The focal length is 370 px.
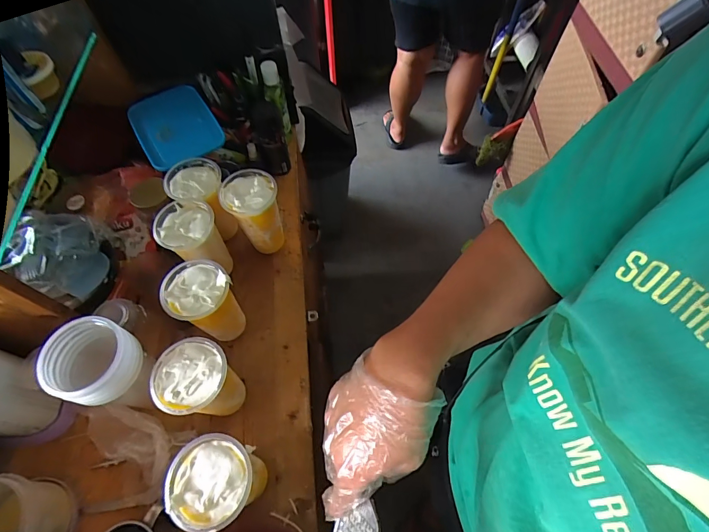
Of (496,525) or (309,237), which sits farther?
(309,237)

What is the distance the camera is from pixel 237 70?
28.17 inches

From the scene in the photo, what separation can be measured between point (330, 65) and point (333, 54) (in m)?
0.119

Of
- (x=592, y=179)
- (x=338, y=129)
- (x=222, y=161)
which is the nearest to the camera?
(x=592, y=179)

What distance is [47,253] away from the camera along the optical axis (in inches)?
20.90

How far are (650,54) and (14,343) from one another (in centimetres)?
120.8

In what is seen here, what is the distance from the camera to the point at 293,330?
2.074 ft

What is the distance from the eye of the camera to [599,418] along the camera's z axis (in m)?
0.216

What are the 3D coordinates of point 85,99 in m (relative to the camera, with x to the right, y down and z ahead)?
(-0.521, -0.322, 0.726)

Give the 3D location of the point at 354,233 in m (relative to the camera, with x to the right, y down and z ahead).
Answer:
(-0.001, -0.147, 1.723)

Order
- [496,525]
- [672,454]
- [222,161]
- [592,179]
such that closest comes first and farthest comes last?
[672,454] < [592,179] < [496,525] < [222,161]

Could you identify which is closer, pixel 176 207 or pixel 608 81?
pixel 176 207

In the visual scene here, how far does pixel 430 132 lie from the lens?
2.114 metres

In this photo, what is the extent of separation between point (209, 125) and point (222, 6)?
0.677 feet

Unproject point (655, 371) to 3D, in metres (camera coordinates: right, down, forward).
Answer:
(0.147, 0.051, 0.183)

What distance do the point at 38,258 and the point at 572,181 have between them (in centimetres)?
65.4

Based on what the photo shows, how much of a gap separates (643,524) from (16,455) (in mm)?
749

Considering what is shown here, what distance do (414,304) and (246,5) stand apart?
1.107 metres

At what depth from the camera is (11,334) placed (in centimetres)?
49.2

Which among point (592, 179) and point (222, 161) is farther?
point (222, 161)

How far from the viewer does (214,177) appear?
624 mm

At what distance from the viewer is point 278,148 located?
752 millimetres

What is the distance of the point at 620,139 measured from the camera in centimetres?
24.4
